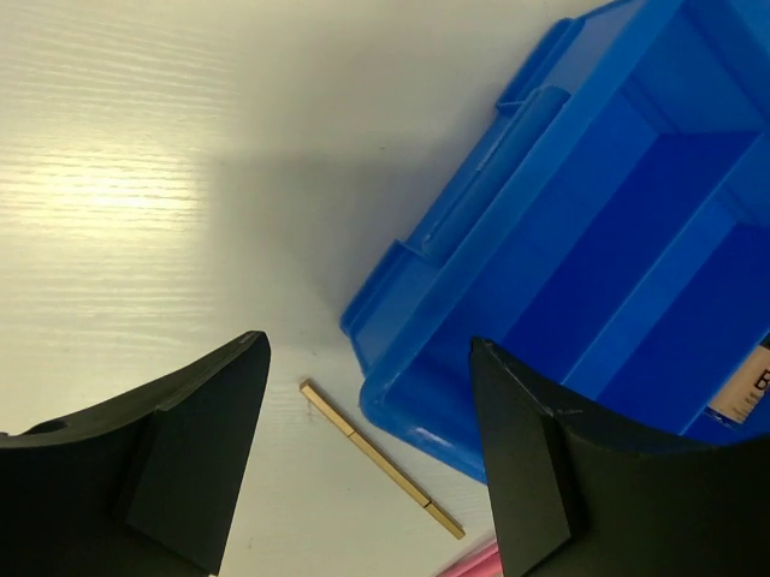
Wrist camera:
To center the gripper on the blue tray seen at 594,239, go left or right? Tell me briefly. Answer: Right for the blue tray seen at 594,239.
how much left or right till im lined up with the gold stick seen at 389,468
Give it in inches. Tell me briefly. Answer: Something like 0.3 inches to the right.
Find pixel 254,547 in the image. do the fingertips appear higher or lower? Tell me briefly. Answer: The fingertips are higher in the image.
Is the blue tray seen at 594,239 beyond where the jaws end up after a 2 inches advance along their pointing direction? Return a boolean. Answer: true
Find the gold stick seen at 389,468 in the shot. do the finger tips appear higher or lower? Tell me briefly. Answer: The finger tips are higher in the shot.
